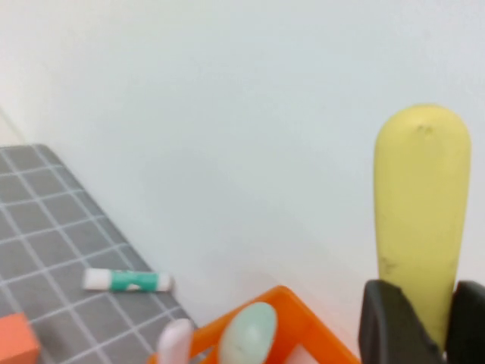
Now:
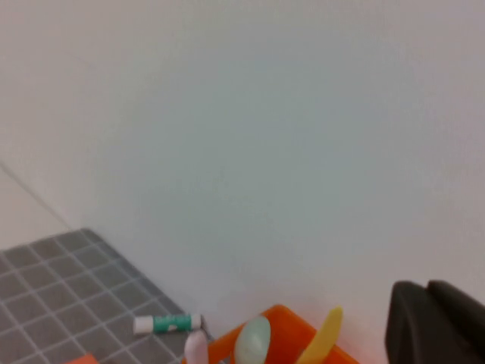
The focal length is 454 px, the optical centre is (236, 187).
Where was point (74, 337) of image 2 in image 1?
[5, 283]
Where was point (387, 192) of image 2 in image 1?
hidden
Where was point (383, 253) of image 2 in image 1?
hidden
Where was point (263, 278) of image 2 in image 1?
[259, 247]
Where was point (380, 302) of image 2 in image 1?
hidden
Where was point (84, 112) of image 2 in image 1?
out of view
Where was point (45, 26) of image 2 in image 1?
out of view
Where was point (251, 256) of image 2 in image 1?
[250, 218]
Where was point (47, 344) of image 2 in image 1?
out of view
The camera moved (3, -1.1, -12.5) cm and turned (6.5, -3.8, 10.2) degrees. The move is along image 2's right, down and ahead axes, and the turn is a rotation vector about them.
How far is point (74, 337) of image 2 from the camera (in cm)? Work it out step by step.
Match in image 1: (5, 283)
Lens distortion: small
Corrected for the turn = (5, 283) rotated by (-6.5, 3.8, -10.2) degrees = (59, 372)
Disparity in y = 372 − 337 = 35 px
Pixels from centre = 372 − 187 = 185 px
Depth = (focal length × move down − pixels from centre × move ahead) / disparity = (454 × (-1.1) − 185 × (-12.5)) / 35 = (-499.4 − (-2312.5)) / 35 = 1813.1 / 35 = 51.8 cm
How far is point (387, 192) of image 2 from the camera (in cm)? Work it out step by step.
Match in image 1: hidden, so can't triangulate
Depth by eye ≈ 40.7 cm
